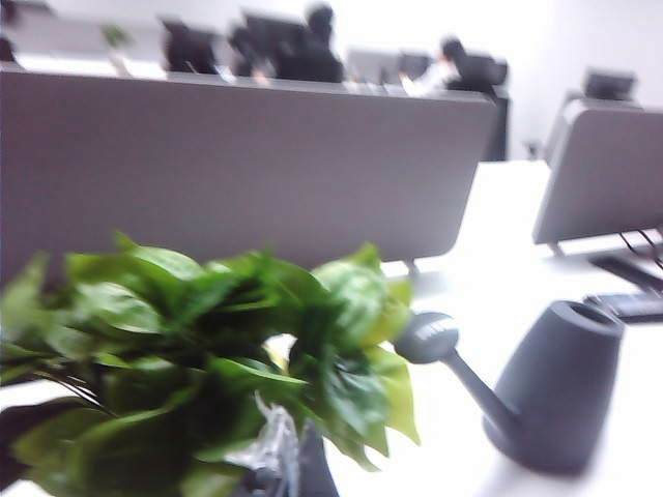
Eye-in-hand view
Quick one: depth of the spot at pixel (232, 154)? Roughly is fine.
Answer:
approx. 67 cm
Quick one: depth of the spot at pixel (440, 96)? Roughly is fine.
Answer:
approx. 78 cm
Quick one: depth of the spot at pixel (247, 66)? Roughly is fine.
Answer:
approx. 266 cm
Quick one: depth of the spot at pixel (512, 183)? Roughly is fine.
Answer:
approx. 157 cm
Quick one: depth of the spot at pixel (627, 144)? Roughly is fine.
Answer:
approx. 98 cm
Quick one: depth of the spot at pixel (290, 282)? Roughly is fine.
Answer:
approx. 33 cm
